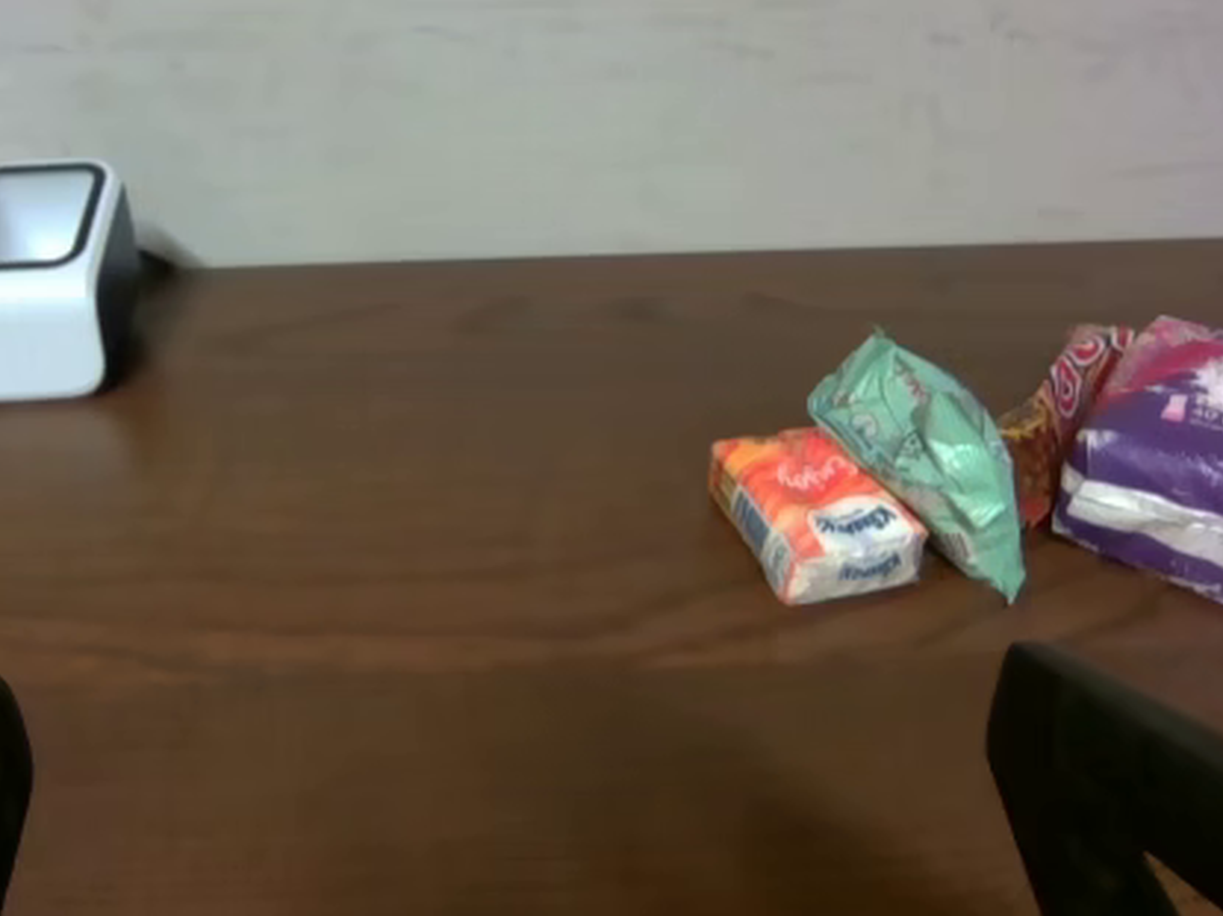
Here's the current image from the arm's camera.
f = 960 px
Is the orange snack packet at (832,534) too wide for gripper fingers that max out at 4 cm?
yes
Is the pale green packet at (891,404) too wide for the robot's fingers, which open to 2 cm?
yes
